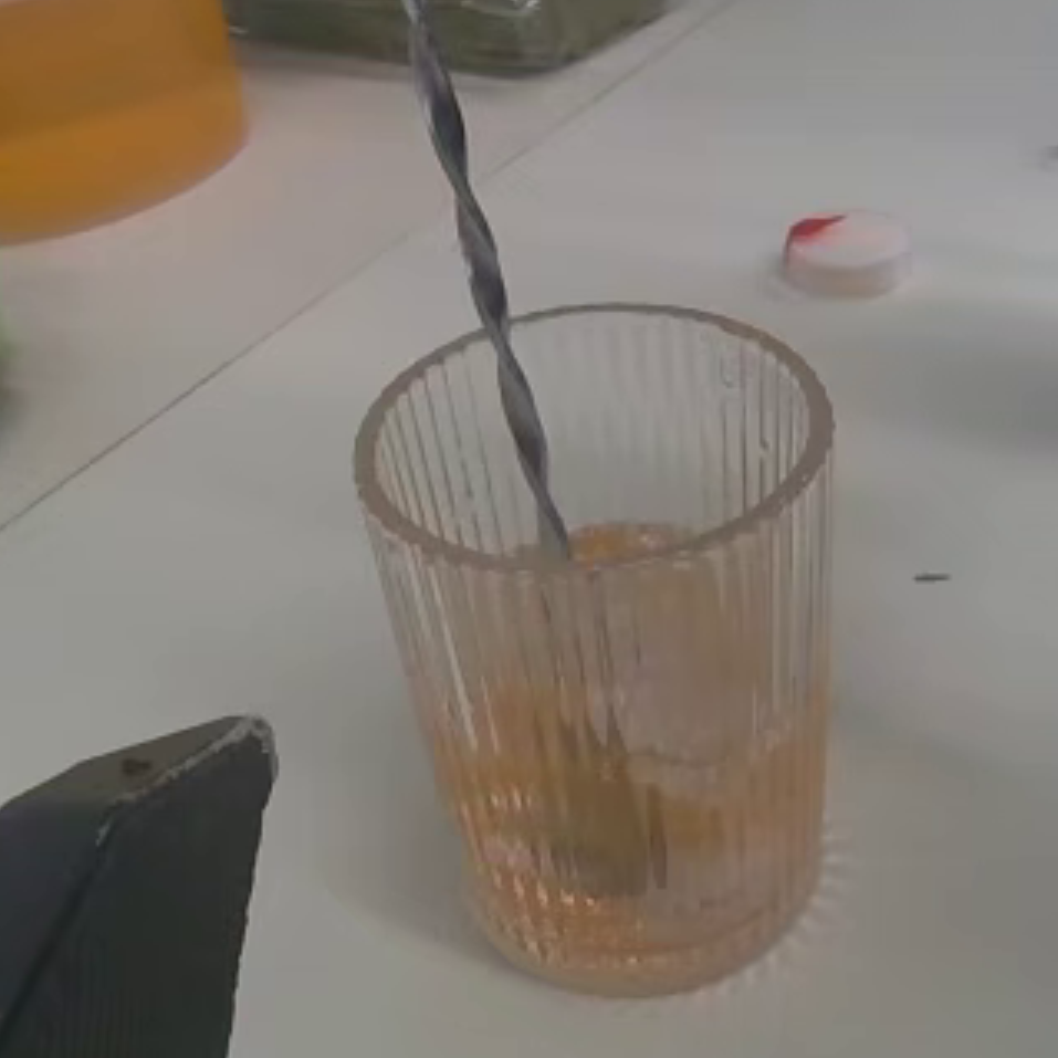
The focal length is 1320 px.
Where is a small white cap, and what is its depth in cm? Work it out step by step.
Location: (840, 257)
Edge pixels: (784, 255), (910, 255)
Size in pixels = 910 - 784 = 126 px
Actual size ≈ 3.7 cm
Depth = focal length × actual size / size in pixels = 1320 × 3.7 / 126 = 38.8 cm
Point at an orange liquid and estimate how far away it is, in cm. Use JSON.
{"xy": [31, 67], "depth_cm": 44.7}
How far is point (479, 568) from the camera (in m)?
0.172
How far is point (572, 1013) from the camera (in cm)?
22.0
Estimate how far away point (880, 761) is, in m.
0.254
